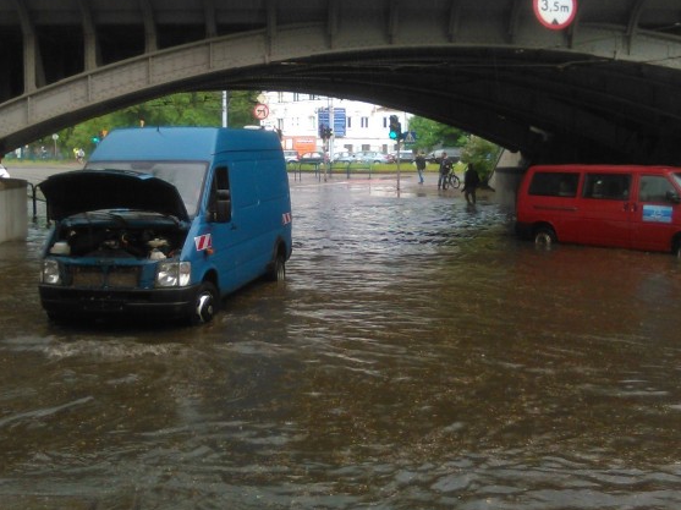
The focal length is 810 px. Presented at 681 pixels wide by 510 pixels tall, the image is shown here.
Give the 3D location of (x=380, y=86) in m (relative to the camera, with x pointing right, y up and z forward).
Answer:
(1.39, 5.83, 27.81)

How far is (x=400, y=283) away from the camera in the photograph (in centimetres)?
1311

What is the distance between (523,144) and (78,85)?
786 inches

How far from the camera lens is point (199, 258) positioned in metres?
9.14

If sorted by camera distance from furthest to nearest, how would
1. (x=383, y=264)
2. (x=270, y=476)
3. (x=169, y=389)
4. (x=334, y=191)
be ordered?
1. (x=334, y=191)
2. (x=383, y=264)
3. (x=169, y=389)
4. (x=270, y=476)

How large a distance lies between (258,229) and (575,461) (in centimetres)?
682

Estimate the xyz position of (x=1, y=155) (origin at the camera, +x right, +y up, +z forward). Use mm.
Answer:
(-8120, 2371, 19211)

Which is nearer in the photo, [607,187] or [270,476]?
[270,476]

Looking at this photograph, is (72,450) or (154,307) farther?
(154,307)

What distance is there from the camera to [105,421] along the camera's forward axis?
20.4 feet

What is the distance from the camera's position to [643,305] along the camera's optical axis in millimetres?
11162

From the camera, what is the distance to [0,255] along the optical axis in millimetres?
16016

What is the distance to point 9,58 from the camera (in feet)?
64.4

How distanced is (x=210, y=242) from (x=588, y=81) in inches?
653

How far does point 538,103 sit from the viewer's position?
87.7 ft

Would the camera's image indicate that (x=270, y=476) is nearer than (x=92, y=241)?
Yes

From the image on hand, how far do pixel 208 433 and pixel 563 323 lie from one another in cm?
551

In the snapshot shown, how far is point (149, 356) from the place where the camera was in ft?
27.1

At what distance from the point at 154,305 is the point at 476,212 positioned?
798 inches

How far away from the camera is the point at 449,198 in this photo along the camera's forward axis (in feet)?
115

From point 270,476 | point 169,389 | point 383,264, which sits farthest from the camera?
point 383,264

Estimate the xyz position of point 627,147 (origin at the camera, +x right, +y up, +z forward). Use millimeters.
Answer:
(9836, 3696, 27898)

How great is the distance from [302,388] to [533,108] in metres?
21.5
